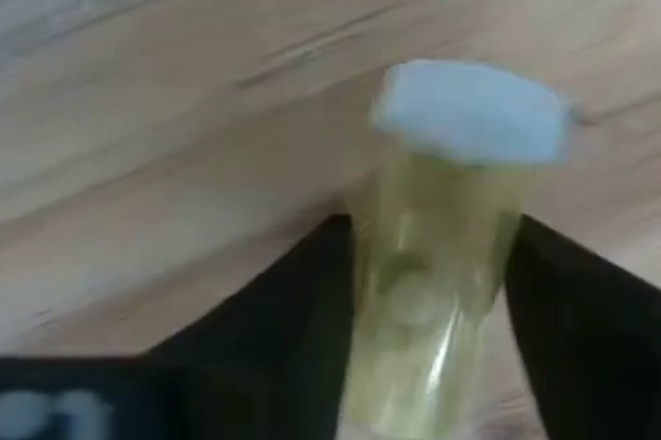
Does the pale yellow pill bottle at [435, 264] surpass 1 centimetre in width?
yes
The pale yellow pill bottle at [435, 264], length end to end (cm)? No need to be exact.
Roughly 6 centimetres at its longest.
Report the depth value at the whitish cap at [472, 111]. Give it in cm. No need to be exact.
Estimated at 9 centimetres.
